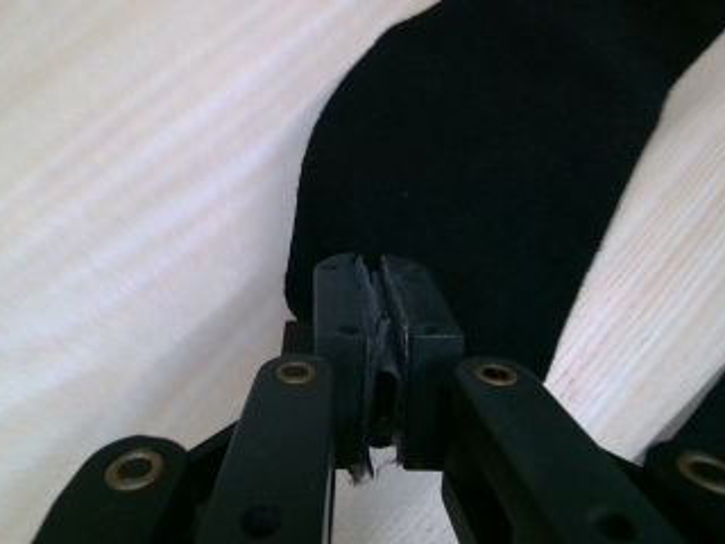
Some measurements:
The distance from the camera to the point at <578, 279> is 0.156 metres.
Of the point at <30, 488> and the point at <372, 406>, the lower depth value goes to the point at <372, 406>.
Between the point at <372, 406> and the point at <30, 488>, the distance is 0.096 metres.
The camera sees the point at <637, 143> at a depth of 0.173 metres.
